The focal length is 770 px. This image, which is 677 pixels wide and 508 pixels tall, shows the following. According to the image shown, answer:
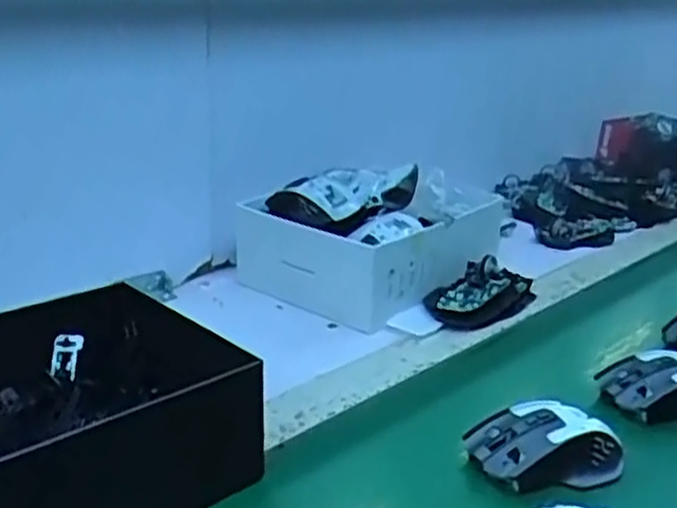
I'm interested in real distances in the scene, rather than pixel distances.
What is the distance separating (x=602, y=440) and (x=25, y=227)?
591 millimetres

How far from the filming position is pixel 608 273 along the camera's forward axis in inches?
35.16

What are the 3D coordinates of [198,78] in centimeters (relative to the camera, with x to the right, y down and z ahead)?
(-14.4, -18.0, 79.9)

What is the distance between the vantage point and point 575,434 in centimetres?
51.5

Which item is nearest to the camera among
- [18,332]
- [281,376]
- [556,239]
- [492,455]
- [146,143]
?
[492,455]

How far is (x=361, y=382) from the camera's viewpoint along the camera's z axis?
2.087 ft

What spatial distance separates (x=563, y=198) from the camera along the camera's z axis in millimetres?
1096

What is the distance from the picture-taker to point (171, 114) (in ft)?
2.604

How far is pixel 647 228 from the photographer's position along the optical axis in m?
1.051

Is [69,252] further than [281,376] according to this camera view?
Yes

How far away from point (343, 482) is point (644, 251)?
2.048 ft

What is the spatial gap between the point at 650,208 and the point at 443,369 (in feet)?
1.903

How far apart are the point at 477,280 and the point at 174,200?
0.329 metres

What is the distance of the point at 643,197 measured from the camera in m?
1.099

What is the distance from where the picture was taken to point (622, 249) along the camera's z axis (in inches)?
38.80

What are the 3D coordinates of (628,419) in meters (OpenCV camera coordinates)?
(0.223, 0.127, 0.586)

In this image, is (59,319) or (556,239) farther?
(556,239)

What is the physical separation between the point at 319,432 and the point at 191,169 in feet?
1.161

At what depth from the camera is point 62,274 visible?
2.694ft

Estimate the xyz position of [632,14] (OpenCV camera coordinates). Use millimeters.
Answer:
(474, -387, 1231)

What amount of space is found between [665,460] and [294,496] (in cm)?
27.0

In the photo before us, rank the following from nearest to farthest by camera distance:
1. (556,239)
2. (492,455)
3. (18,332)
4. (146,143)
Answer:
(492,455) → (18,332) → (146,143) → (556,239)
